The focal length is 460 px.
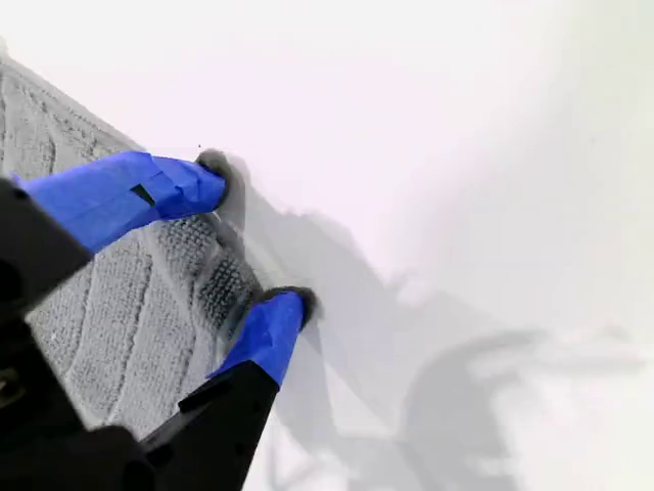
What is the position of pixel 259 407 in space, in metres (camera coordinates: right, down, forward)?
(-0.015, 0.033, 0.095)

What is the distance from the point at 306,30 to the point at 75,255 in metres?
0.074

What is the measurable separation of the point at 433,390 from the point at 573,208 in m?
0.062

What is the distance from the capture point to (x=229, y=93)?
126 millimetres

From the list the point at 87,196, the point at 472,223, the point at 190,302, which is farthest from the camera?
the point at 190,302

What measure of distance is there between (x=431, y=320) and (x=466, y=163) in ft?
0.140

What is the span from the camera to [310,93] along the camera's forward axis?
0.116 metres

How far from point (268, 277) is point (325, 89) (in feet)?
0.189

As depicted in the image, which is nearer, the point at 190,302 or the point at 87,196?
the point at 87,196

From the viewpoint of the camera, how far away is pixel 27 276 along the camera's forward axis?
66 mm

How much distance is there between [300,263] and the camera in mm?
135

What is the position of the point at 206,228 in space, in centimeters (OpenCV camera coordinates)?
(-3.6, -0.5, 13.5)

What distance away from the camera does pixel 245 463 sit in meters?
0.085

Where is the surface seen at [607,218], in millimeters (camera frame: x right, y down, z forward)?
(58, -6, 97)

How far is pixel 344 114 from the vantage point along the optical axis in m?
0.114

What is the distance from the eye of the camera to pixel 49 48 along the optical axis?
14.8 centimetres

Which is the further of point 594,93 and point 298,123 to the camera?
point 298,123

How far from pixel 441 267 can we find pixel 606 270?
0.116ft

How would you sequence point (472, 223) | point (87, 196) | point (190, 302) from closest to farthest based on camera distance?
point (87, 196) → point (472, 223) → point (190, 302)

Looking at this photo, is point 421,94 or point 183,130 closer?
point 421,94

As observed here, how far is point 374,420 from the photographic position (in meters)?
0.144

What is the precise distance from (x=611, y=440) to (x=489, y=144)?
3.10 inches

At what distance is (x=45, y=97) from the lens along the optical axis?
15.2 centimetres
